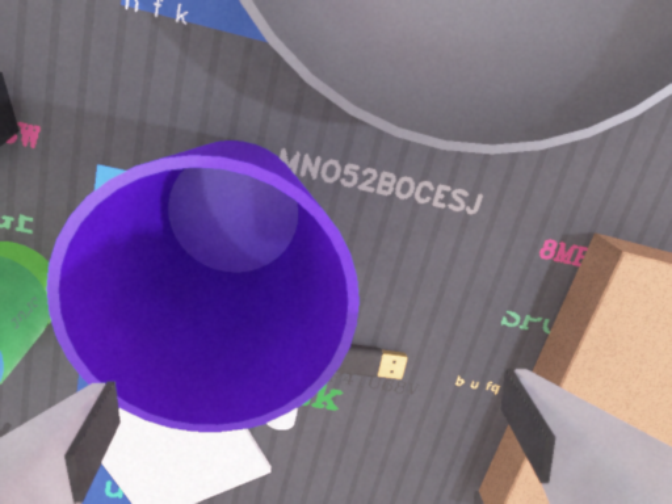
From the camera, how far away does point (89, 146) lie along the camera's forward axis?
0.234 meters

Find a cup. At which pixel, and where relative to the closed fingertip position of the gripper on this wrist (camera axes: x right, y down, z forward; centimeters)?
(204,289), offset (-4.7, -2.3, 8.2)

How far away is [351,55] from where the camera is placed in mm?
206

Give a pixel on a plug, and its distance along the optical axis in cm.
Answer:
[373,362], 27.2 cm

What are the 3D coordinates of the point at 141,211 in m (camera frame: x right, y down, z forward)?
(-0.069, -0.014, 0.208)

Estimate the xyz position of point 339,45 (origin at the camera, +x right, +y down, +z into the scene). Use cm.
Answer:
(0.1, -7.2, 20.5)

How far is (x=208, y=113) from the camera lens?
0.233m

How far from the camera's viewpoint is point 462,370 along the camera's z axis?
286mm

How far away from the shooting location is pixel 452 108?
211 mm

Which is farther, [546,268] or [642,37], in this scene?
[546,268]

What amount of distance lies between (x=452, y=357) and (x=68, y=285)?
0.182m

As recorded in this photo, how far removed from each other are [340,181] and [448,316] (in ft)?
0.272

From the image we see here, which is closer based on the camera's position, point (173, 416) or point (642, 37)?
point (173, 416)

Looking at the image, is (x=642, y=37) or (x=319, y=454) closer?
(x=642, y=37)

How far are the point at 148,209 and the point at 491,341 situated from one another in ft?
0.551

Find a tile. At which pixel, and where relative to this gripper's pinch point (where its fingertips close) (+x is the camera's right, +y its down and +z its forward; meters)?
[180,462], offset (-0.070, 0.066, 0.133)

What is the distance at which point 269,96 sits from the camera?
23.3cm

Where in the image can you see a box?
(603, 355)

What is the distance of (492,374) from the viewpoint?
0.945 ft

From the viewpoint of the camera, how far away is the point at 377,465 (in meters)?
0.302
